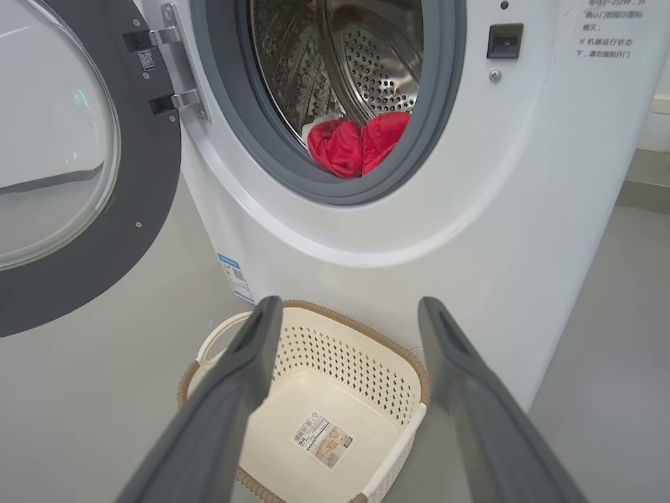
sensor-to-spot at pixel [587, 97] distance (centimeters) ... 22.9
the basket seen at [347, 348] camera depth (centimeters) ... 53.5
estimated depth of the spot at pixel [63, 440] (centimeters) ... 56.8
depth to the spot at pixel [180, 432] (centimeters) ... 6.2
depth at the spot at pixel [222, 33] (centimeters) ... 45.9
